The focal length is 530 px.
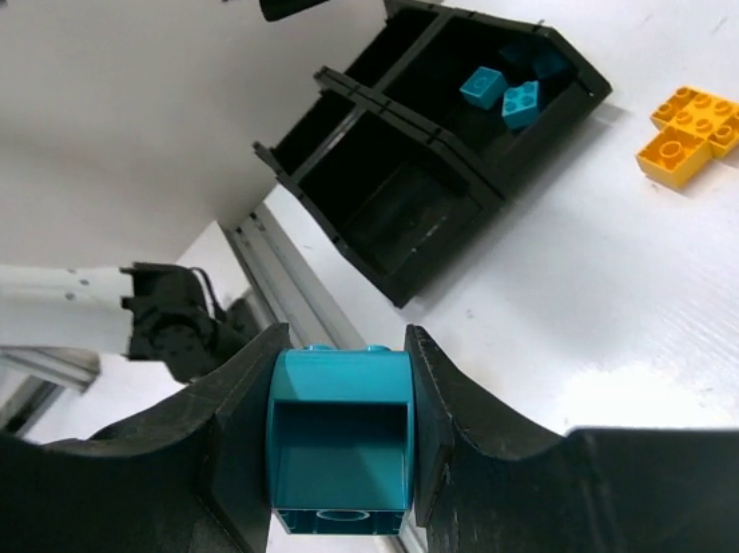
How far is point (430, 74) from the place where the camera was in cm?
52.0

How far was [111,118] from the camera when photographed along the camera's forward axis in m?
0.637

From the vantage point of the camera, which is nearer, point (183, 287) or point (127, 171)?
point (183, 287)

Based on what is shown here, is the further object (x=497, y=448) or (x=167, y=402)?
(x=167, y=402)

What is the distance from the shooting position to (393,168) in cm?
55.8

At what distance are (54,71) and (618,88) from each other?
0.593 metres

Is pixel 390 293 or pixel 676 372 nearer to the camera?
pixel 676 372

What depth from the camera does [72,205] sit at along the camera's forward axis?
0.668 metres

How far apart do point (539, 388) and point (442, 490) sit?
300 mm

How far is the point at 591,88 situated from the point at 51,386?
2.885ft

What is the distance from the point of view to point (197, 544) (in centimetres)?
6.8

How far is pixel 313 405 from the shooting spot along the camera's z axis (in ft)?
0.375

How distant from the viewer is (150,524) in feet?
0.194

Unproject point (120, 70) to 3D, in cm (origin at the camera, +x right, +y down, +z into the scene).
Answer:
(-29.6, -24.6, 61.5)

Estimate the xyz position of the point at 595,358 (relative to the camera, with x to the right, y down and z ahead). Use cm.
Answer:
(14.5, 5.3, 33.7)

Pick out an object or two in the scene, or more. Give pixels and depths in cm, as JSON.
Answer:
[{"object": "cyan lego", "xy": [340, 441], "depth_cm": 11.2}]

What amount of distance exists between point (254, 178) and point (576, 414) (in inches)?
22.32

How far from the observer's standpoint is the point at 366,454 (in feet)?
0.364
